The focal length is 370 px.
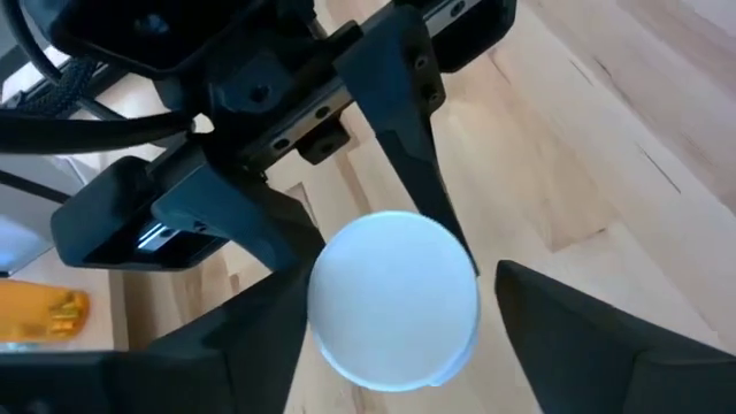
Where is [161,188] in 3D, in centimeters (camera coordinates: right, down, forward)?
(-7.2, -0.8, 12.7)

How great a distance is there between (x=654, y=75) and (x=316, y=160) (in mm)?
221

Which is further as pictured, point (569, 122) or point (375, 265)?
point (569, 122)

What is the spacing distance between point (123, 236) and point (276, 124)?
0.220 ft

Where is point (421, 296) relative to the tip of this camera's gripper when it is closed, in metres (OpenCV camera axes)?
(0.002, 0.002, -0.020)

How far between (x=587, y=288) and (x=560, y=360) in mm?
158

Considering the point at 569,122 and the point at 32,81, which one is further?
the point at 32,81

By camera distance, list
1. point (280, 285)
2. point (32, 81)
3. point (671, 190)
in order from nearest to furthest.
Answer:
point (280, 285)
point (671, 190)
point (32, 81)

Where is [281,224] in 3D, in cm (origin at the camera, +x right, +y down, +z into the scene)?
(-3.5, 0.6, 14.3)

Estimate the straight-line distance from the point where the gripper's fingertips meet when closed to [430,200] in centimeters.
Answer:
3.9

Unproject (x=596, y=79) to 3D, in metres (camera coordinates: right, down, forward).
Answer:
(0.148, -0.086, 0.243)

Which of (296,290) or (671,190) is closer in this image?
(296,290)

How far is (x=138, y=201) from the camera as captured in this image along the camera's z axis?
12.8 centimetres

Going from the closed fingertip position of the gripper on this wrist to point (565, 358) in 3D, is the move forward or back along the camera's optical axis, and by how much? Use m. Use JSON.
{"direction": "back", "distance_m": 0.035}

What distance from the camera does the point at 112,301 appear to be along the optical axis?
0.278 metres

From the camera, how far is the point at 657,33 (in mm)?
238

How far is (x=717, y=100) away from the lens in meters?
0.214

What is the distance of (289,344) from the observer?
0.086 m

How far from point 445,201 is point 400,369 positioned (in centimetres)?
7.0

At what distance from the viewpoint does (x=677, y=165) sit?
0.211 meters

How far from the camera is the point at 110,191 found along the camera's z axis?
0.415 feet

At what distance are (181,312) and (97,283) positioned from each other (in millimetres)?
65

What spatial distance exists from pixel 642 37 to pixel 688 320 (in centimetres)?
17.8

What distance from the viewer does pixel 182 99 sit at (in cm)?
12.6

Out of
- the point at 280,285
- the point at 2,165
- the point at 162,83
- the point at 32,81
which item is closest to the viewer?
the point at 280,285

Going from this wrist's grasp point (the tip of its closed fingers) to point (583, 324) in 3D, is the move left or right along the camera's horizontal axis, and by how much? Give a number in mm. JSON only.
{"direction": "right", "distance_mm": 29}

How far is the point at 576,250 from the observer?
0.217 meters
